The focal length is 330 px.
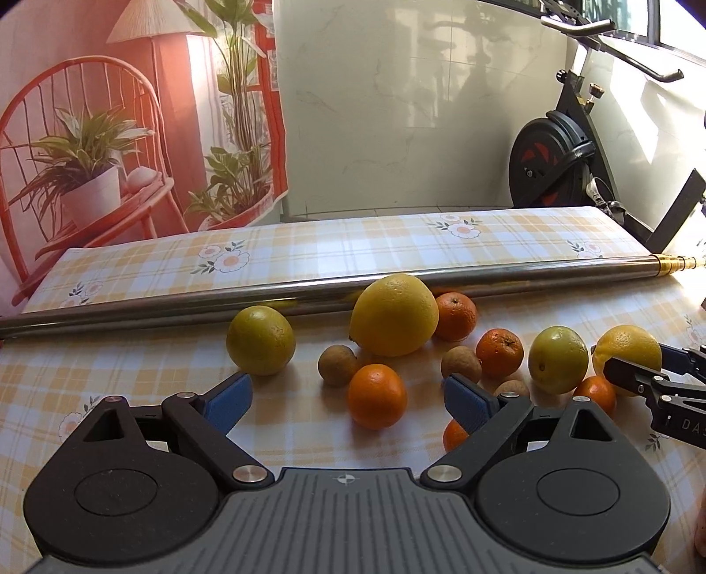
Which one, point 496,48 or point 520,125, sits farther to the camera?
point 520,125

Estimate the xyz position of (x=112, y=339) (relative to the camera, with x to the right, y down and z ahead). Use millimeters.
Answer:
(-218, 38, 249)

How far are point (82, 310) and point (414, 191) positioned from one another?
4.472 ft

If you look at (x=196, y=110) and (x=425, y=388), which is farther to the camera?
(x=196, y=110)

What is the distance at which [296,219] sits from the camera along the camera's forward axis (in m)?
1.31

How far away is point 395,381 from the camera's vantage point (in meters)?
0.19

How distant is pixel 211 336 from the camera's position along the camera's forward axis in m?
0.25

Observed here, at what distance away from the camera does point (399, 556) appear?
3.9cm

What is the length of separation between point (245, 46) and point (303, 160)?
0.56 meters

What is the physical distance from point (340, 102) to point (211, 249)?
102.0 cm

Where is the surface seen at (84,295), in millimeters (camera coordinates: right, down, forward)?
(-310, -5, 299)

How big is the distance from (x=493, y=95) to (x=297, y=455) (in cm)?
150.2

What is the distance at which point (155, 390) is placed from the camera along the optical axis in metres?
0.21

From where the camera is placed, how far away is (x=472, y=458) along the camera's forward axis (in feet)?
0.21

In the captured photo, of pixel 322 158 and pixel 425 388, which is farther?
pixel 322 158

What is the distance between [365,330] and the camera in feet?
0.72

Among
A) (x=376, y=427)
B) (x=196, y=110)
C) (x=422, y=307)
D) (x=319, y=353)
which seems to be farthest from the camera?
(x=196, y=110)

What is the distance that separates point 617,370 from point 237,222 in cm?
96.6

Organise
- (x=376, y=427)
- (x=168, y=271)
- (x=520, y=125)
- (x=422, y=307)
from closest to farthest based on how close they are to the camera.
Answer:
(x=376, y=427), (x=422, y=307), (x=168, y=271), (x=520, y=125)

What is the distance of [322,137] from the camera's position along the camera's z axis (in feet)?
3.85

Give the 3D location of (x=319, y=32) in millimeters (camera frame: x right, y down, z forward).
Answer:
(-98, -964, 903)

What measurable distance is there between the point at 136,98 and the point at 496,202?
5.010ft

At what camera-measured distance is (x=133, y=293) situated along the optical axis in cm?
29.9
